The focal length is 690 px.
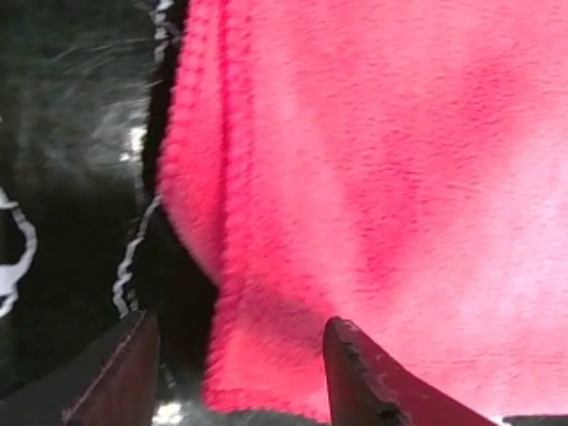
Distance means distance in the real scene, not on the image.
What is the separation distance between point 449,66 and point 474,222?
0.125ft

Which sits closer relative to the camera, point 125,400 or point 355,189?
point 125,400

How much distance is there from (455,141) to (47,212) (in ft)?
0.316

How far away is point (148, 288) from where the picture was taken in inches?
6.27

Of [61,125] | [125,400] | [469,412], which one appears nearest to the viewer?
[469,412]

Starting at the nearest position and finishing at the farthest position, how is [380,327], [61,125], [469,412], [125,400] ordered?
[469,412]
[125,400]
[61,125]
[380,327]

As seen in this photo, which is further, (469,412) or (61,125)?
(61,125)

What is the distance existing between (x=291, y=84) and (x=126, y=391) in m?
0.078

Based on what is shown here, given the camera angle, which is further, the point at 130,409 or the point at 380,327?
the point at 380,327

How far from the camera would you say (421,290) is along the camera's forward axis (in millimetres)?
170

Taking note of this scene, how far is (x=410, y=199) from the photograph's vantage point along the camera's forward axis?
0.167 m

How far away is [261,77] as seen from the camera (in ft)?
0.508

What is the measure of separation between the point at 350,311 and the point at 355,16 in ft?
0.225

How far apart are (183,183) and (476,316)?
0.270ft

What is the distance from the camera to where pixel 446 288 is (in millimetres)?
172

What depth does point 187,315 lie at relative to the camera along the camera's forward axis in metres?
0.163

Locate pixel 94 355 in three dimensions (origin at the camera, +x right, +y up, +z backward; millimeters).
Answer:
(-31, -24, -112)

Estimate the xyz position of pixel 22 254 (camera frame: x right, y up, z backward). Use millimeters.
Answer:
(-57, -9, -149)

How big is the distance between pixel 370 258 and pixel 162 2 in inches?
2.95

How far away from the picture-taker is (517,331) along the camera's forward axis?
7.23 inches

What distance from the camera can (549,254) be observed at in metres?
0.183

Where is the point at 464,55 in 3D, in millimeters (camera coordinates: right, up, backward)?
(43, 37, -170)

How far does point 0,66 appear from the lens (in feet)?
0.470
